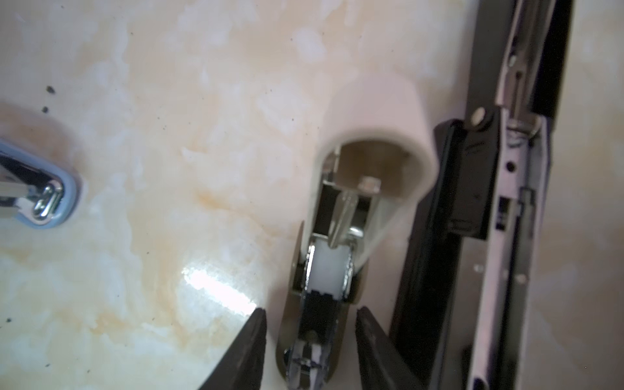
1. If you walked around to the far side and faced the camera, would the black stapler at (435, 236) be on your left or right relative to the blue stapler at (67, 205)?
Left
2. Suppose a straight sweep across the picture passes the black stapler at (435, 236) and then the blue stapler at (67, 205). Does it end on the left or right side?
Left
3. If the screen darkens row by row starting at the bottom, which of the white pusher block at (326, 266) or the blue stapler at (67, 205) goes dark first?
The white pusher block
